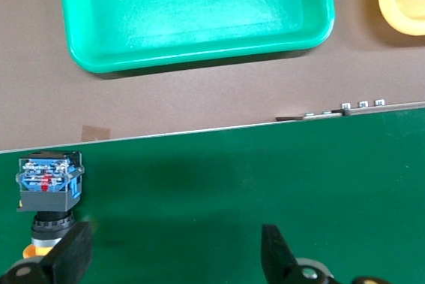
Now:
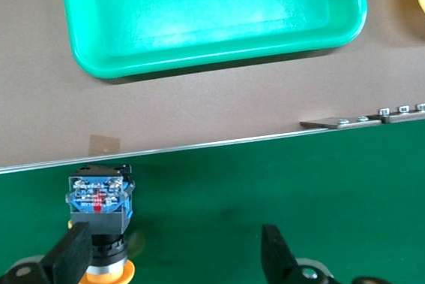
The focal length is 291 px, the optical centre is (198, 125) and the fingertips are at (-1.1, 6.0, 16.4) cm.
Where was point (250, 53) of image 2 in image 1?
[230, 53]
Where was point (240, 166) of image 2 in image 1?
[205, 153]
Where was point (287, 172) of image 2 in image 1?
[254, 158]
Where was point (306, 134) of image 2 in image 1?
[273, 124]
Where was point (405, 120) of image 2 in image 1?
[362, 113]
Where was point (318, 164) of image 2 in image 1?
[284, 152]
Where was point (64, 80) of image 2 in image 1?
[61, 74]
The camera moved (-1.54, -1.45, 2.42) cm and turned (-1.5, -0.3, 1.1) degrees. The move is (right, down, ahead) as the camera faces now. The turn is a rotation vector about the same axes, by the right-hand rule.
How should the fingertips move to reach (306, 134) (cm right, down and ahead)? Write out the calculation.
Same point in image 1: (273, 124)
Lens distortion: small
With the camera's turn undone = (273, 124) rotated by (1.5, 0.3, -1.1) degrees = (275, 115)
Shift in x = 275 - 306 = -31 px
Pixels from centre = 275 - 198 = 77 px
Depth = (focal length * move right - pixels from centre * move ahead) / shift = (291 * (-1.54) - 77 * 2.42) / (-31) = (-448.14 - 186.34) / (-31) = -634.48 / (-31) = 20.5 cm
Right of the camera = (x - centre x) * depth / focal length = (306 - 198) * 20.5 / 291 = 7.6 cm
Down from the camera = (y - centre y) * depth / focal length = (134 - 125) * 20.5 / 291 = 0.6 cm
From the fingertips = (right, down, depth) - fingertips = (7.6, 0.6, 20.5) - (-1.1, 6.0, 16.4) = (8.7, -5.4, 4.1) cm
Between the fingers? no
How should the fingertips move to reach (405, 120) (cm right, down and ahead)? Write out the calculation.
Same point in image 1: (362, 113)
Lens distortion: small
With the camera's turn undone = (362, 113) rotated by (1.5, 0.3, -1.1) degrees = (364, 102)
Shift in x = 364 - 405 = -41 px
Pixels from centre = 364 - 198 = 166 px
Depth = (focal length * move right - pixels from centre * move ahead) / shift = (291 * (-1.54) - 166 * 2.42) / (-41) = (-448.14 - 401.72) / (-41) = -849.86 / (-41) = 20.7 cm
Right of the camera ≈ 14.9 cm
Down from the camera ≈ -0.4 cm
From the fingertips = (right, down, depth) - fingertips = (14.9, -0.4, 20.7) - (-1.1, 6.0, 16.4) = (16.0, -6.4, 4.3) cm
Between the fingers? no
